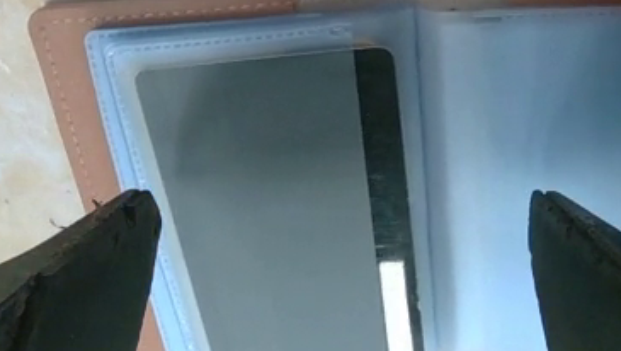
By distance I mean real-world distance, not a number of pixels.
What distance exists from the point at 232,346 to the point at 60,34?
9.3 centimetres

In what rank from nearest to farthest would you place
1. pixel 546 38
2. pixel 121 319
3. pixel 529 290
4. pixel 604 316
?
pixel 604 316 < pixel 121 319 < pixel 546 38 < pixel 529 290

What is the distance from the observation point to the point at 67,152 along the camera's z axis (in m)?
0.180

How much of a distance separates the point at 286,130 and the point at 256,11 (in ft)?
0.095

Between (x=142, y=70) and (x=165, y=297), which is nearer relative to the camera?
(x=142, y=70)

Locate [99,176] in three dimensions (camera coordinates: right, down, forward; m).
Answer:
(-0.052, 0.000, 0.183)

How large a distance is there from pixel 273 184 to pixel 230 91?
0.025 metres

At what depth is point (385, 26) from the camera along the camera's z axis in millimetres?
152

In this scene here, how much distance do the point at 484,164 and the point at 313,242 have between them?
0.148ft

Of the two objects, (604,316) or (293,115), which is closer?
(604,316)

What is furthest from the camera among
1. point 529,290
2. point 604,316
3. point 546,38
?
point 529,290

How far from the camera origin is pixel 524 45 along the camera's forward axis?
15.2 cm

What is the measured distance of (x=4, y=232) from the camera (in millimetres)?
196

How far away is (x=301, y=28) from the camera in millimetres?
154

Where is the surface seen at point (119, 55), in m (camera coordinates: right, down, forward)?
(-0.042, -0.027, 0.163)

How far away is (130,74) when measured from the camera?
6.52 inches

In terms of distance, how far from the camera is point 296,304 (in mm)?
192

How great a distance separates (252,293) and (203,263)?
15 mm

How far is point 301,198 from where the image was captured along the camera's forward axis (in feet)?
0.573

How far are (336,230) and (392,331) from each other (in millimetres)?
35

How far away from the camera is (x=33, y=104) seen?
0.573 feet

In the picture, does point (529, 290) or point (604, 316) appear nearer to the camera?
point (604, 316)

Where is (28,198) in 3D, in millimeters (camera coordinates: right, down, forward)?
(-71, 5, 189)
